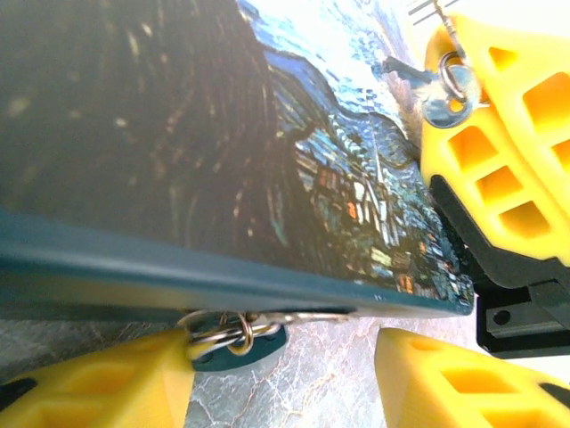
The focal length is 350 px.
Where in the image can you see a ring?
(447, 74)

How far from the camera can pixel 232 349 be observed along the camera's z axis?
9.1cm

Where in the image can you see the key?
(309, 317)

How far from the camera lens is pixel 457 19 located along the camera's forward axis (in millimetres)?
80

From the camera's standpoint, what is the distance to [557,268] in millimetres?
88

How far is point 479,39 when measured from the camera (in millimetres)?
77

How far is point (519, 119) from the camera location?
7.8cm

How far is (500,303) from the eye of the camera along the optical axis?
0.128 m

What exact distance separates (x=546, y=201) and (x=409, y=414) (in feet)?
0.194

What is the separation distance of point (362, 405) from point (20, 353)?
0.164m

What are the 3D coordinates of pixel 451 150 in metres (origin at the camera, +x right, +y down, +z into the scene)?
(0.045, -0.017, 0.093)

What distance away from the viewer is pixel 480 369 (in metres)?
0.070

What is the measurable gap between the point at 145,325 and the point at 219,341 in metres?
0.028

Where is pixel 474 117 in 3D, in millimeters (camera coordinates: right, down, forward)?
(47, -23, 84)

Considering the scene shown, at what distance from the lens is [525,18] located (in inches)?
3.01

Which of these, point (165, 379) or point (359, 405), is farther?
point (359, 405)

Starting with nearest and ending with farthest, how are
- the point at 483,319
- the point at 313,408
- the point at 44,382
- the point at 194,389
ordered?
1. the point at 44,382
2. the point at 194,389
3. the point at 483,319
4. the point at 313,408

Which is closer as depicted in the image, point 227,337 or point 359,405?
point 227,337

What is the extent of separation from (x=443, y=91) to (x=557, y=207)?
0.127ft
